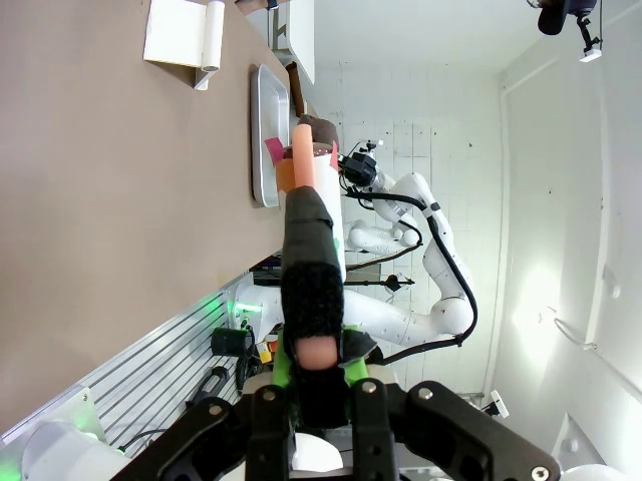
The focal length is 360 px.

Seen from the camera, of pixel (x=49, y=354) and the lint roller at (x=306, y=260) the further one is pixel (x=49, y=354).
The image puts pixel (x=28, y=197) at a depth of 22.9 centimeters.
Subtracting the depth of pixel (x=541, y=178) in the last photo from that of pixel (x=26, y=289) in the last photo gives -255.4 centimeters.
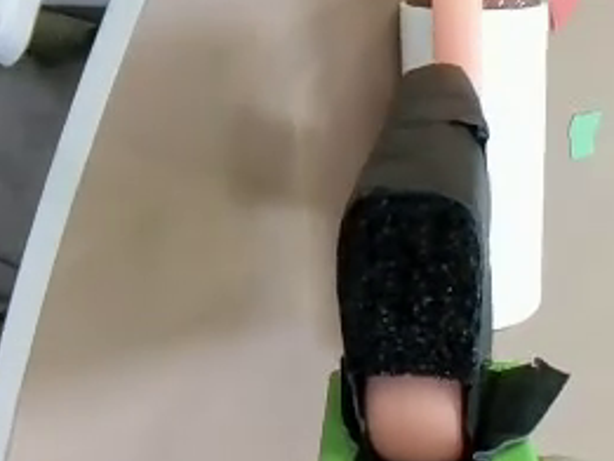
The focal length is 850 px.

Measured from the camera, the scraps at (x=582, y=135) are 36.3 centimeters away.
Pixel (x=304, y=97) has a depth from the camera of 23.9 centimeters.
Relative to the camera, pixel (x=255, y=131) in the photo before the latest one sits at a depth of 80.7 centimeters.
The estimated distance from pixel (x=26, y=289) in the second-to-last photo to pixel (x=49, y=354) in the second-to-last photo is 6.5 centimeters.
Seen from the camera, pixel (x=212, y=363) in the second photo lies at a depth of 23.6 centimeters.
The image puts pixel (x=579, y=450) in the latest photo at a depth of 43.4 centimeters.
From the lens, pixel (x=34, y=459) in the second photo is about 19.8 centimeters away.
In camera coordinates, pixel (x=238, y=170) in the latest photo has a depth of 22.8 centimeters.
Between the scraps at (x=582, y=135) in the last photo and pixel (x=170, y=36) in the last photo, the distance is 22.4 centimeters.
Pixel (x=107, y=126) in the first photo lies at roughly 32.7 centimeters from the camera.
